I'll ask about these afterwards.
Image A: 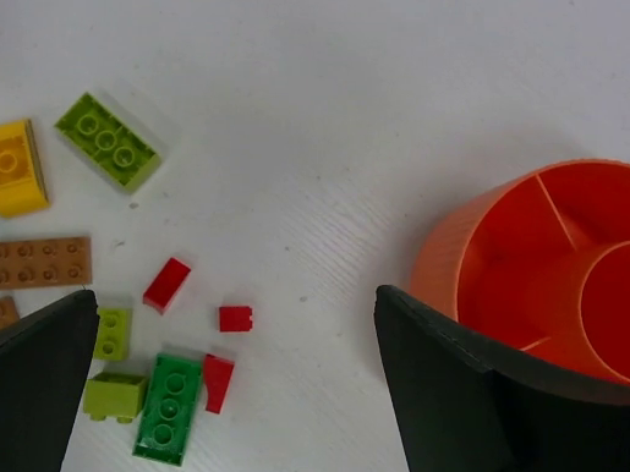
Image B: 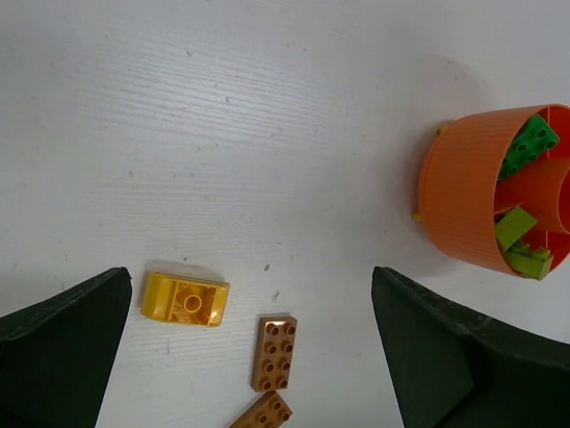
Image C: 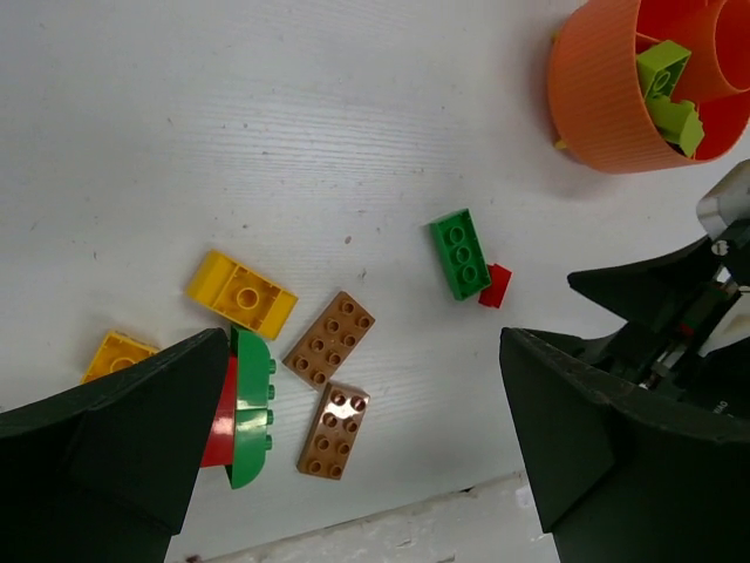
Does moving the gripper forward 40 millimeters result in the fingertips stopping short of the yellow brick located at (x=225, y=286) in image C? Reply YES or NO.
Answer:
YES
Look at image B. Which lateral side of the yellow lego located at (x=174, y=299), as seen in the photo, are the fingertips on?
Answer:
right
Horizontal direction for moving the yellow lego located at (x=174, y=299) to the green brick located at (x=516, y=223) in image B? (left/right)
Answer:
right
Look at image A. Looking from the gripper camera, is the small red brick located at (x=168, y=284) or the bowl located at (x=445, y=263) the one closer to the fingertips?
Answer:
bowl
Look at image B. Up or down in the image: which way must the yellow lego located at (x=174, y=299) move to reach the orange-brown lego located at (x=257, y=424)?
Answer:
down
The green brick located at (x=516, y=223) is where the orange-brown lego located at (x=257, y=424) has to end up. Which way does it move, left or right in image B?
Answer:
right
